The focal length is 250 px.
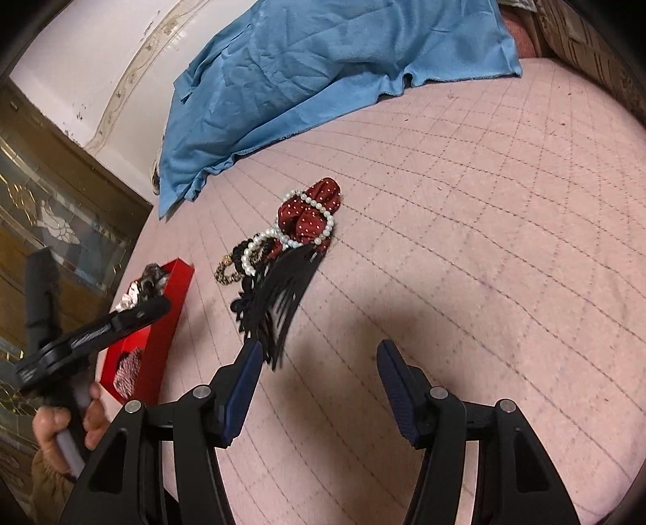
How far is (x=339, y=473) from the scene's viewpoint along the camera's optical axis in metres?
0.121

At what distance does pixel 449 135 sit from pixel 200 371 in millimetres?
375

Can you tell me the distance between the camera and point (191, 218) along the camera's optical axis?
1.600 feet

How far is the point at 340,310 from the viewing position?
18.7cm

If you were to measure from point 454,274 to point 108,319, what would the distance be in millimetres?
257

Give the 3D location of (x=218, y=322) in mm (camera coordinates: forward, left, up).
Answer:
(259, 112, -50)

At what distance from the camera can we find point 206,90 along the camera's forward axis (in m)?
0.471

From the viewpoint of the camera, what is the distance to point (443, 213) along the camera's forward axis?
0.178m

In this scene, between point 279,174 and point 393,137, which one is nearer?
point 393,137

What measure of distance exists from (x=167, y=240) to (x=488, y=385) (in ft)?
2.082

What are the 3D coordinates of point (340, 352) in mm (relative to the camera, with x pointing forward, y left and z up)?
(169, -16, -52)

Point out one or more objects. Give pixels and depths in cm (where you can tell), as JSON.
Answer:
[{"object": "tray", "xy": [173, 311]}, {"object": "red dotted scrunchie", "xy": [319, 202], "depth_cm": 22.7}, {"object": "pearl bracelet", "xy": [311, 224]}]

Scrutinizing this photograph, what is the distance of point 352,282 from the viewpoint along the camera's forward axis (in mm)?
194

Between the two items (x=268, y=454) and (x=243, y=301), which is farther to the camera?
(x=243, y=301)

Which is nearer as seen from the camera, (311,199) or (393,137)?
(311,199)

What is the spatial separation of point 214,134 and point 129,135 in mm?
835

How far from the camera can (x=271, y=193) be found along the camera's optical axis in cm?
33.6

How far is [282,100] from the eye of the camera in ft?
1.323
